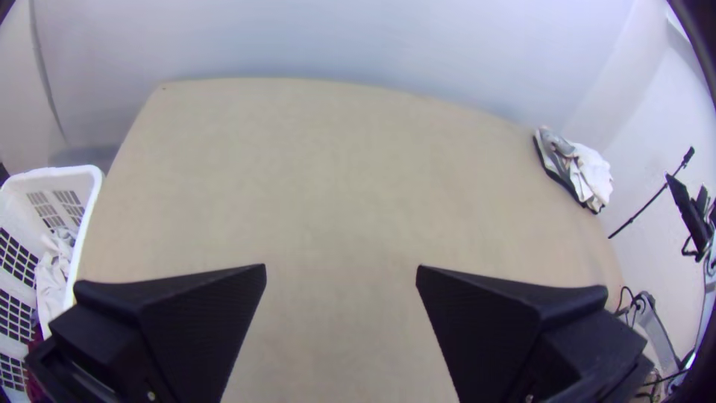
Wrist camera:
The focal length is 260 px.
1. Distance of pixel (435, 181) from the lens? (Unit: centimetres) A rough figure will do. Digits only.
38
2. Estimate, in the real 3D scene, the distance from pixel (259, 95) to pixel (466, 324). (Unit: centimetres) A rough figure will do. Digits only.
46
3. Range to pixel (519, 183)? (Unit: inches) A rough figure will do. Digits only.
18
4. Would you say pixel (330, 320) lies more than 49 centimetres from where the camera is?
no
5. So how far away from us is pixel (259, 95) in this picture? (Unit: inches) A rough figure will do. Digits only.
16
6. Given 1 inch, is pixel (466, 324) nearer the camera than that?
no
